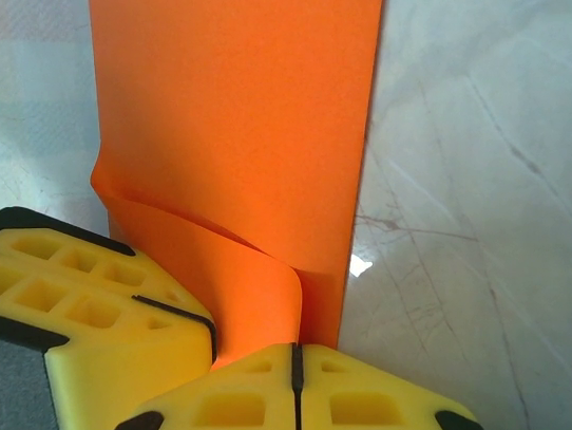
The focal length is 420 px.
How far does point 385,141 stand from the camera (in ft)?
0.227

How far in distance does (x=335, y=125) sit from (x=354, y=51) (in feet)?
0.042

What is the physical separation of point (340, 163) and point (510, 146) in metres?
0.029

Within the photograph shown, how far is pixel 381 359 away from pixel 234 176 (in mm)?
50

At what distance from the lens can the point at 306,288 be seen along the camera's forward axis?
0.089 m

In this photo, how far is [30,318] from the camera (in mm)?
88

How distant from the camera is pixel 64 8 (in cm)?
13.2

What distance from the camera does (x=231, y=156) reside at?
95 millimetres

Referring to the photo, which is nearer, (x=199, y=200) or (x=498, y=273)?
(x=498, y=273)

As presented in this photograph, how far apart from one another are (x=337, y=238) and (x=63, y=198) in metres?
0.136

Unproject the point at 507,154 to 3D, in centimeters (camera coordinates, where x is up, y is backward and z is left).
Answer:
(0.8, -5.7, -3.1)

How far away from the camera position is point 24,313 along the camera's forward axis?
8.9cm

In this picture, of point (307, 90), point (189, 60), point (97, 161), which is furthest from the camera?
point (97, 161)

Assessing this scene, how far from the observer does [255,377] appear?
0.075 meters

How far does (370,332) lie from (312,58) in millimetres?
53

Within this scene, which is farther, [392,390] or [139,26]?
[139,26]

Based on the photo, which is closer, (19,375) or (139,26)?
(19,375)

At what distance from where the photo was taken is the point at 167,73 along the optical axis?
104mm

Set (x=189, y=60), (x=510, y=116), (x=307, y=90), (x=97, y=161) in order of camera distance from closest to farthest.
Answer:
1. (x=510, y=116)
2. (x=307, y=90)
3. (x=189, y=60)
4. (x=97, y=161)

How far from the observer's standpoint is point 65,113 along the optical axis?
0.494ft

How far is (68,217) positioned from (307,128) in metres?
0.135

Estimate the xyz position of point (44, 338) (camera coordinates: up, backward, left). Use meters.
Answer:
(-0.025, -0.085, 0.049)

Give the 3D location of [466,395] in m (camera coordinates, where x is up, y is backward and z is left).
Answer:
(-0.031, -0.070, -0.031)
